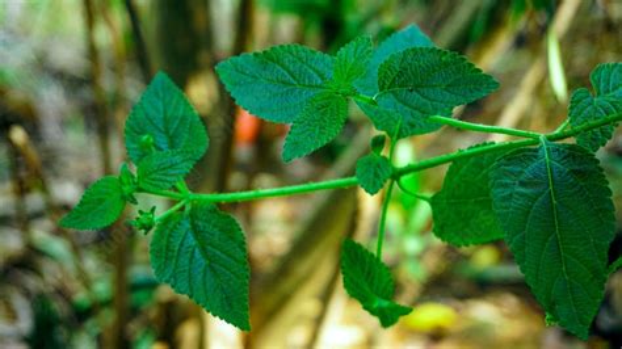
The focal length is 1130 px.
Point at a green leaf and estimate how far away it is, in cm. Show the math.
Pixel: (557, 227)
Endpoints: (538, 148), (585, 337)
Apparent size = √((585 − 538)² + (337 − 148)²) = 195 px
True size ≈ 6.7 cm
Distance = focal length × true size ÷ apparent size = 1130 × 6.7 ÷ 195 = 38.8 cm
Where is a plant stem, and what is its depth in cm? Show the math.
Pixel: (483, 127)
Endpoints: (428, 118), (539, 135)
Apparent size = √((539 − 428)² + (135 − 118)²) = 112 px
True size ≈ 4.0 cm
Distance = focal length × true size ÷ apparent size = 1130 × 4.0 ÷ 112 = 40.4 cm
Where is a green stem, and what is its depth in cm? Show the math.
Pixel: (276, 190)
Endpoints: (190, 198), (357, 181)
Apparent size = √((357 − 190)² + (198 − 181)²) = 168 px
True size ≈ 6.3 cm
Distance = focal length × true size ÷ apparent size = 1130 × 6.3 ÷ 168 = 42.4 cm
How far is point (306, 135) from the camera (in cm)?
40.4
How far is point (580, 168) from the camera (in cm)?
39.1
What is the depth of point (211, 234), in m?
0.430
